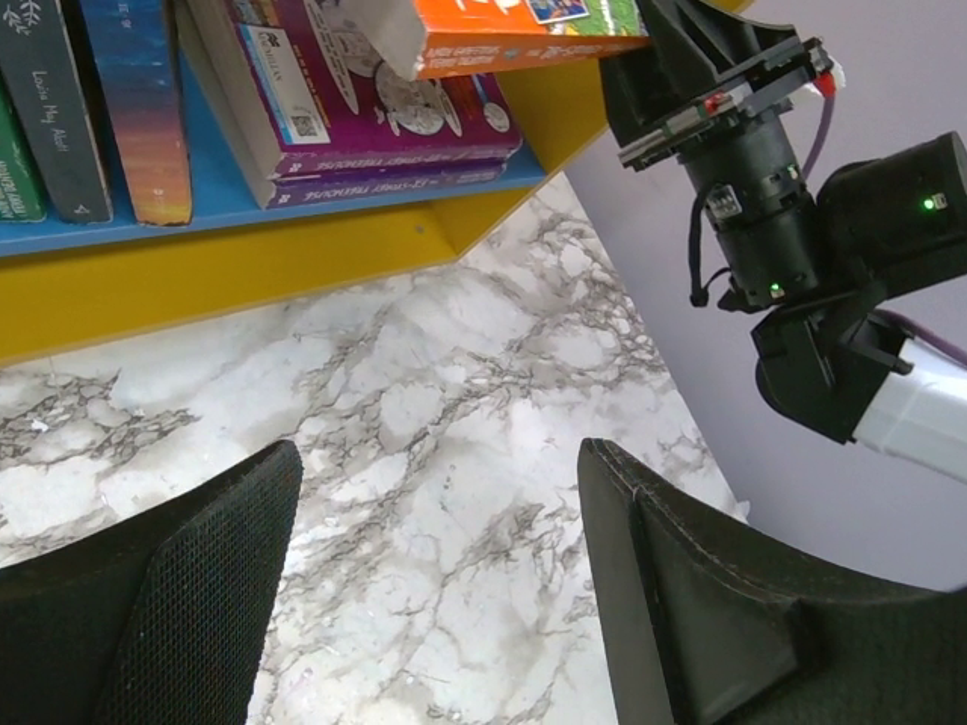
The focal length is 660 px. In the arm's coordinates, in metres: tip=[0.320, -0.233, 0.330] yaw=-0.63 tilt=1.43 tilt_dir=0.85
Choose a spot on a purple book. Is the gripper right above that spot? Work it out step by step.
Purple book: pixel (337, 117)
Going straight down, the gripper lands at: (134, 632)
Error right in the image ≈ 0.006 m
Error up in the image ≈ 0.243 m
Image right, in the arm's axes = (cos(yaw), sin(yaw)) = (cos(-0.63), sin(-0.63)) = (0.808, -0.589)
Image up, in the arm's axes = (-sin(yaw), cos(yaw)) = (0.589, 0.808)
Move = error right · image right + error up · image up = 0.006 · (0.808, -0.589) + 0.243 · (0.589, 0.808) = (0.148, 0.193) m
New position = tip + move = (0.320, -0.233) + (0.148, 0.193) = (0.468, -0.040) m
Distance to move = √(0.148² + 0.193²) = 0.243 m
Lined up (within 0.02 m)? 0.243 ≥ 0.02, so no
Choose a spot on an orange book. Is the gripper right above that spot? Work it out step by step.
Orange book: pixel (438, 38)
Going straight down, the gripper lands at: (134, 632)
Error right in the image ≈ 0.004 m
Error up in the image ≈ 0.179 m
Image right, in the arm's axes = (cos(yaw), sin(yaw)) = (cos(-0.63), sin(-0.63)) = (0.808, -0.589)
Image up, in the arm's axes = (-sin(yaw), cos(yaw)) = (0.589, 0.808)
Move = error right · image right + error up · image up = 0.004 · (0.808, -0.589) + 0.179 · (0.589, 0.808) = (0.109, 0.142) m
New position = tip + move = (0.320, -0.233) + (0.109, 0.142) = (0.429, -0.091) m
Distance to move = √(0.109² + 0.142²) = 0.179 m
Lined up (within 0.02 m)? 0.179 ≥ 0.02, so no
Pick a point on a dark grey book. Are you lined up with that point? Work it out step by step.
Dark grey book: pixel (61, 127)
Going straight down, the gripper lands at: (134, 632)
Error right in the image ≈ -0.104 m
Error up in the image ≈ 0.143 m
Image right, in the arm's axes = (cos(yaw), sin(yaw)) = (cos(-0.63), sin(-0.63)) = (0.808, -0.589)
Image up, in the arm's axes = (-sin(yaw), cos(yaw)) = (0.589, 0.808)
Move = error right · image right + error up · image up = -0.104 · (0.808, -0.589) + 0.143 · (0.589, 0.808) = (0.000, 0.177) m
New position = tip + move = (0.320, -0.233) + (0.000, 0.177) = (0.320, -0.056) m
Distance to move = √(0.000² + 0.177²) = 0.177 m
Lined up (within 0.02 m)? 0.177 ≥ 0.02, so no
